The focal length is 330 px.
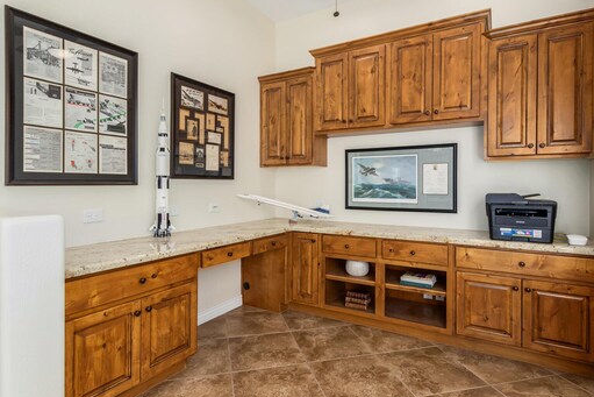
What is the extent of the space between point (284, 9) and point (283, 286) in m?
3.15

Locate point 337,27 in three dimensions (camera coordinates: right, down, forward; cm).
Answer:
(47, -198, 371)

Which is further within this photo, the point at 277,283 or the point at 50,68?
the point at 277,283

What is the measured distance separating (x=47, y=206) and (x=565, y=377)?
357cm

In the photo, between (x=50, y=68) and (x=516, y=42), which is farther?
(x=516, y=42)

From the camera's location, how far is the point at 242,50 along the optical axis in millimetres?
3591

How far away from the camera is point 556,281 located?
7.58ft

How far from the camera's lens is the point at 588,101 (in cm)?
231

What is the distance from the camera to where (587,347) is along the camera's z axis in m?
2.24

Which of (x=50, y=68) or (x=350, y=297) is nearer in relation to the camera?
(x=50, y=68)

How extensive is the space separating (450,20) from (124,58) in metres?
2.62

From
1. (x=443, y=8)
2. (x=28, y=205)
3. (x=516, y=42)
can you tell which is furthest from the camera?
(x=443, y=8)

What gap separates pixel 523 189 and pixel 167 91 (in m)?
3.16

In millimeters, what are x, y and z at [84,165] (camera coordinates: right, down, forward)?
(-1400, -217, 2159)

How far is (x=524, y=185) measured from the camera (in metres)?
2.81

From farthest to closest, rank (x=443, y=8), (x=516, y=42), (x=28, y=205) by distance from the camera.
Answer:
1. (x=443, y=8)
2. (x=516, y=42)
3. (x=28, y=205)

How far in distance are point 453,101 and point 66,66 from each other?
113 inches

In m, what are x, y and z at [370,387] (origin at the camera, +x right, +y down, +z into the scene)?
(0.48, 1.22, 2.19)

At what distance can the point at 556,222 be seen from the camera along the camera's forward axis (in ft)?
8.94

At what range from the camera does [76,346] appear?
1684 mm

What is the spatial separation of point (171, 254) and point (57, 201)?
79 centimetres

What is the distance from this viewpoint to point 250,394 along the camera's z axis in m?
2.12

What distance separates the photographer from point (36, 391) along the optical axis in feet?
4.72
